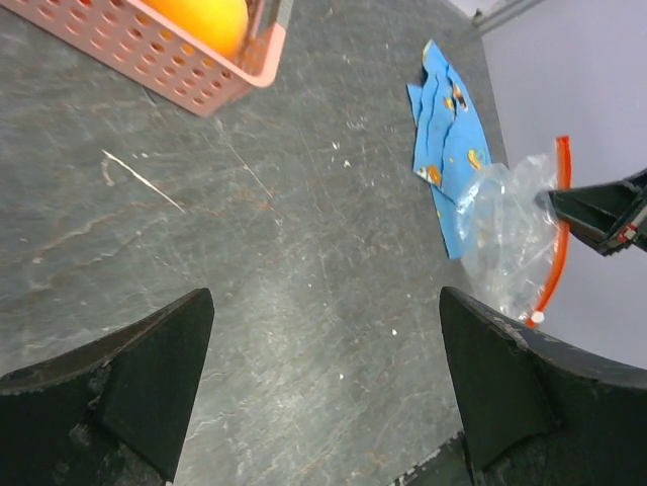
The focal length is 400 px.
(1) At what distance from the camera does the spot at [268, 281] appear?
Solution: ~353 mm
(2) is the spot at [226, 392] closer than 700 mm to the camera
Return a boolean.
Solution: True
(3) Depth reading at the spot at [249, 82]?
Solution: ~272 mm
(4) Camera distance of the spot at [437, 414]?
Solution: ~489 mm
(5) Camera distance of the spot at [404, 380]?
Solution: ~459 mm
